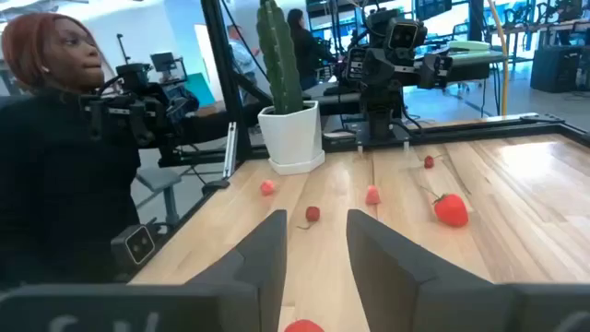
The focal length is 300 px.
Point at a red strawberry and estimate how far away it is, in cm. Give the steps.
Pixel: (449, 206)
Edges: (451, 194), (451, 225)
Apparent span = 225 - 194 = 31 px
Physical span ~ 4.2 cm
Depth = focal length * physical span / apparent span = 300 * 4.2 / 31 = 40.6 cm
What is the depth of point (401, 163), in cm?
62.6
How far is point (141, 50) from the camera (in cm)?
423.5
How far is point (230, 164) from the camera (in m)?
0.74
